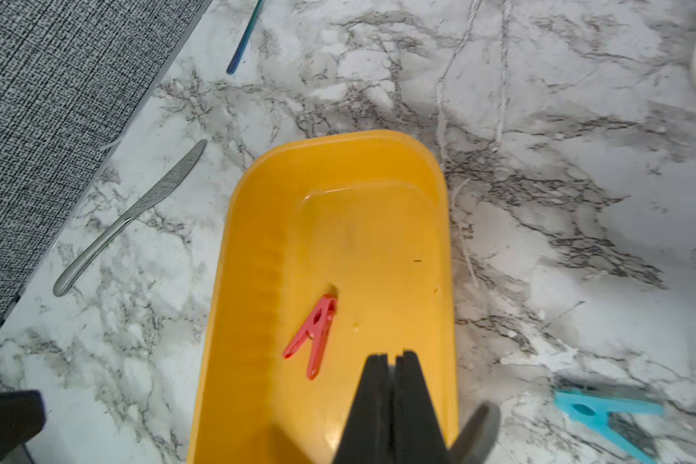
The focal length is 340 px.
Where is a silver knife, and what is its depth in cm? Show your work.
Position in the image: (175, 176)
Edge pixels: (53, 292), (204, 148)
Size in the image = √((204 - 53)² + (292 - 148)²) = 209 px
Real size ≈ 21.7 cm
Distance from the camera = focal length × real size / size in the image = 340 × 21.7 / 209 = 35.3 cm
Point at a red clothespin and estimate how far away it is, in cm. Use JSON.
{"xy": [317, 325], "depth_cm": 25.8}
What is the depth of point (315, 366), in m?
0.254
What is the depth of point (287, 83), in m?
0.365
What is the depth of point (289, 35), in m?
0.386
